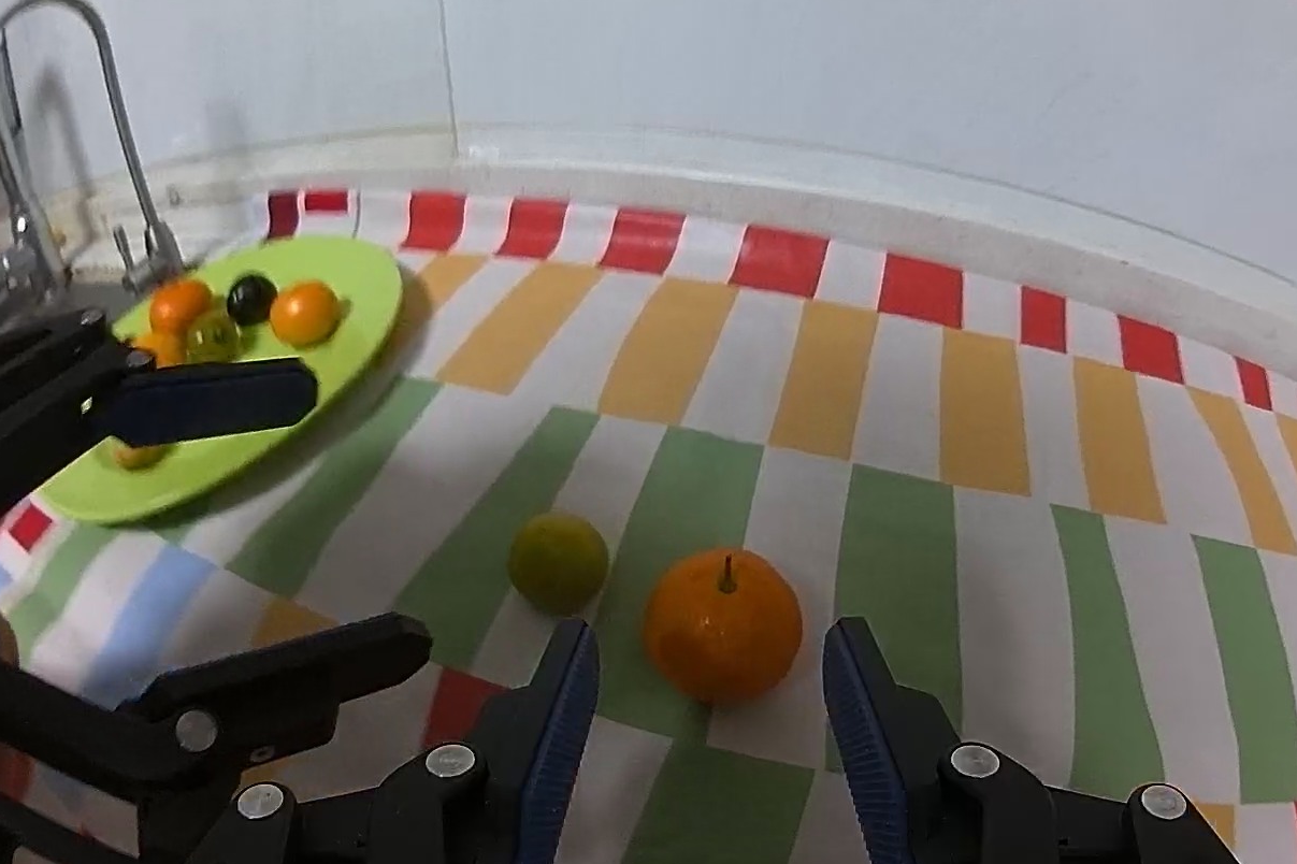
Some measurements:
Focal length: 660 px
[request] Which is the closer of the two, the small orange located at (721, 628) or the dark round fruit located at (249, 298)?
[reply] The small orange.
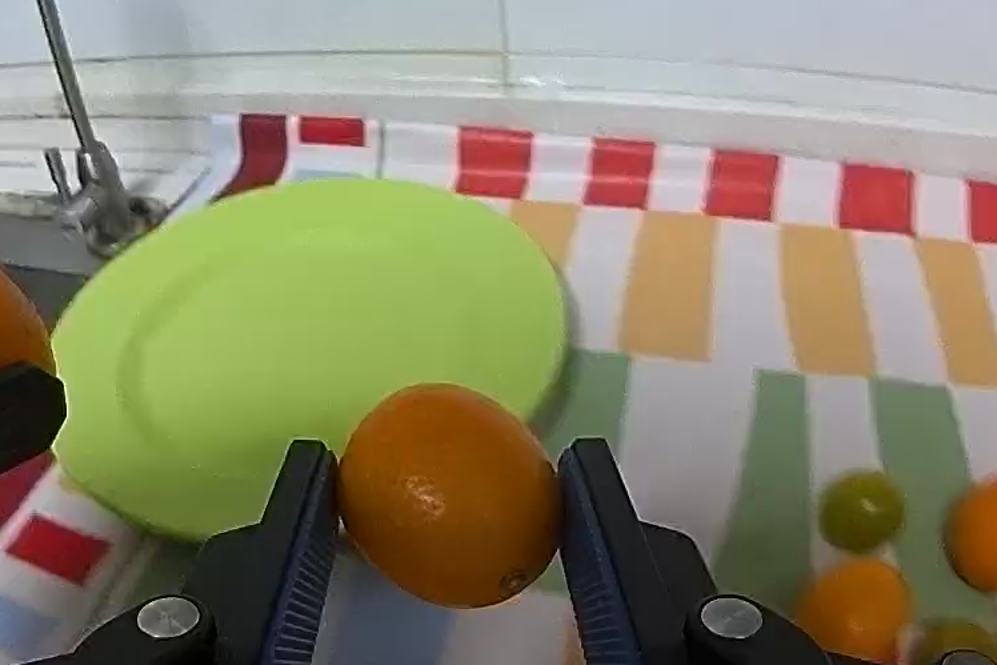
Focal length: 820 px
[request] Which is the closer of the two, the large orange located at (445, 483) or the green plate located at (252, 327)?
[reply] The large orange.
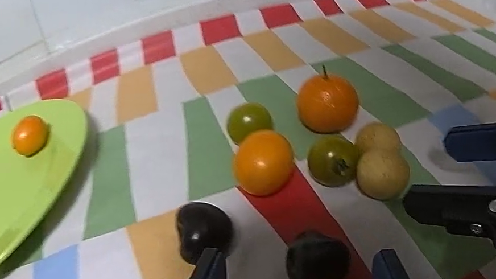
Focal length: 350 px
[request] Which is the closer of the two, the small orange located at (263, 162) or the dark fruit located at (203, 226)?
[reply] The dark fruit.
